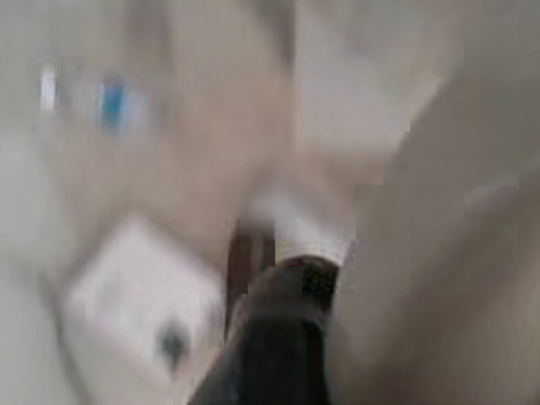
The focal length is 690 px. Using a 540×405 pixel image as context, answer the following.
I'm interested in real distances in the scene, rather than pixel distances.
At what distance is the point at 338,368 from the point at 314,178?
803 mm

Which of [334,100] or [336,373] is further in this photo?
[334,100]

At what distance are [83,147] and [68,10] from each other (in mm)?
200

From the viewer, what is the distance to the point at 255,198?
0.833 metres

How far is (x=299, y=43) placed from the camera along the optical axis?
3.154ft

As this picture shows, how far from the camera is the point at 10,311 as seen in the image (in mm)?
710

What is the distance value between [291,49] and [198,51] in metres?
0.128

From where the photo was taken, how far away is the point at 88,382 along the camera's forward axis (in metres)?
0.689

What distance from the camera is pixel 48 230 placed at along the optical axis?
2.519 feet

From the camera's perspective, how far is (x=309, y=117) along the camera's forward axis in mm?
905

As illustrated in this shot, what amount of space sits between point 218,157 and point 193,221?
9.3 cm

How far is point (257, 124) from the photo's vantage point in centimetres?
88.2

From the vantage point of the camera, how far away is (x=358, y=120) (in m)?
0.919

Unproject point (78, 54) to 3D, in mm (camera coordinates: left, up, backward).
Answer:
(236, 182, -877)

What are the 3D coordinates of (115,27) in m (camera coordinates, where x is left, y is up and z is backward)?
(0.197, 0.222, -0.906)

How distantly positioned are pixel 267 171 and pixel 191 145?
3.85 inches

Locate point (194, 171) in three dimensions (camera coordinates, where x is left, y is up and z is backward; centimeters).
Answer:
(8.9, 3.6, -83.5)

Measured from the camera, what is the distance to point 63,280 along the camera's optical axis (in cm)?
74.0

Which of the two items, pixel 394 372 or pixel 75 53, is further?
pixel 75 53

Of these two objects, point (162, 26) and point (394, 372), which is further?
point (162, 26)

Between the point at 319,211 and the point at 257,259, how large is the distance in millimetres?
134
